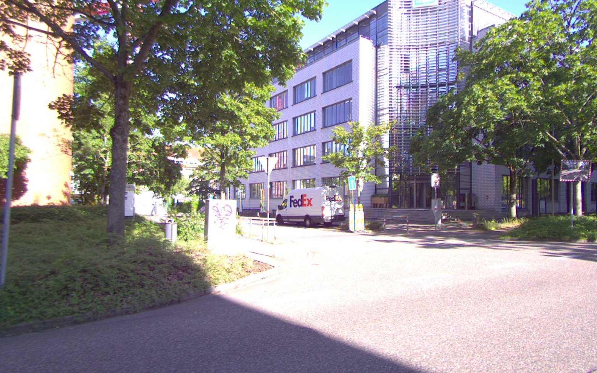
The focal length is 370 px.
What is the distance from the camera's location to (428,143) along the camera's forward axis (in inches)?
843

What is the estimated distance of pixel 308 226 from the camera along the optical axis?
23435 millimetres

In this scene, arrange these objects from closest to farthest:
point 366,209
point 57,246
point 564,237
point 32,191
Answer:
point 57,246 < point 564,237 < point 32,191 < point 366,209

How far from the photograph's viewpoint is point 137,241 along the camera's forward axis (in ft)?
22.3

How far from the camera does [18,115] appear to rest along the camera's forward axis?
18258mm

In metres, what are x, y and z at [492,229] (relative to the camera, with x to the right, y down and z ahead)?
(9.73, 2.09, 19.53)

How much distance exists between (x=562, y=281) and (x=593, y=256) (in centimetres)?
441

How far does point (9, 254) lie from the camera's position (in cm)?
538

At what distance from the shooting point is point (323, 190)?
83.5 feet

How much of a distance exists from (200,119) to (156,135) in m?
14.2

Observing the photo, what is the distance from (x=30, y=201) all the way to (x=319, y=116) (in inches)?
1126

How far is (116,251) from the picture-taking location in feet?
19.8

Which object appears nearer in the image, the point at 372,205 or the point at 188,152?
the point at 188,152

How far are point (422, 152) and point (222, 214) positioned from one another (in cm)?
1645

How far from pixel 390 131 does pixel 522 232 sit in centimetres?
1832

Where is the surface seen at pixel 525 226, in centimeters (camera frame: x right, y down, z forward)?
(1030, 174, 1780)

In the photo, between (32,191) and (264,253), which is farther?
(32,191)

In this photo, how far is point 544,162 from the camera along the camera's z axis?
102 feet

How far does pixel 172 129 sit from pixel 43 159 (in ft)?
24.0

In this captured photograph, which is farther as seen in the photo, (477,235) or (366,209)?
(366,209)

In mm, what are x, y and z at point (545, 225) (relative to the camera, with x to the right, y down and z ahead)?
(10978, 1688, 17441)

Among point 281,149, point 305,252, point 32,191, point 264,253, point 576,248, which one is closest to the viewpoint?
point 264,253

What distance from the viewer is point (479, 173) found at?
3317 cm
